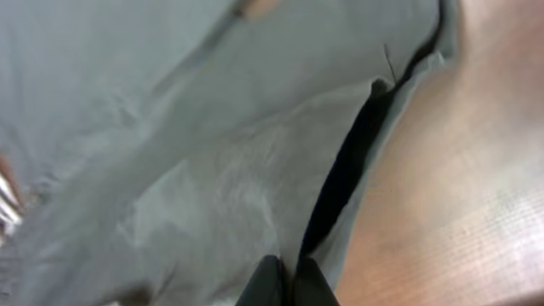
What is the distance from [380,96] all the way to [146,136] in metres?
0.242

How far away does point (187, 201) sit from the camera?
0.401 metres

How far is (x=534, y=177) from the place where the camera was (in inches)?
10.56

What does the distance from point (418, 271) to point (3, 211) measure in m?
0.543

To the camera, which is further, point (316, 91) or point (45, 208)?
point (45, 208)

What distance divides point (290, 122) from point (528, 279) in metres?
0.221

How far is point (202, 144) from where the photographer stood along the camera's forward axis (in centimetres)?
38.1

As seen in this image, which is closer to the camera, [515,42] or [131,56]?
[515,42]

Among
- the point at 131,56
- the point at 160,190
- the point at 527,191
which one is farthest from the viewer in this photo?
the point at 160,190

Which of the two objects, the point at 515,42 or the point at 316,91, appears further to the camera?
the point at 316,91

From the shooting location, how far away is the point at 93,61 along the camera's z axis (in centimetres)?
40.6

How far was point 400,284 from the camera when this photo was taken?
1.132 feet

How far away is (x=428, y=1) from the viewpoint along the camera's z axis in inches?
10.12

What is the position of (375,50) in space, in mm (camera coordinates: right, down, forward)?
(77, -76, 283)

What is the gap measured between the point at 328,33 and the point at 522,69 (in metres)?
0.136

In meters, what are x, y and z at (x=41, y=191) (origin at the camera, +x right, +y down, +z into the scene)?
(-0.294, 0.049, 0.513)

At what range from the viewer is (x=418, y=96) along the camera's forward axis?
28.3 cm

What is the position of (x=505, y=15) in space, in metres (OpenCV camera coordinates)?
(0.151, -0.089, 0.241)

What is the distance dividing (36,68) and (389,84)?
0.390m

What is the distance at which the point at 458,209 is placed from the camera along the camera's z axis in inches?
11.80

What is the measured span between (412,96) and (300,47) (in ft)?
0.309

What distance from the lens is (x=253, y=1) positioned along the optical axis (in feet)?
1.020

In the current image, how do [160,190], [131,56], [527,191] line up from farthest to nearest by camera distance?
[160,190], [131,56], [527,191]
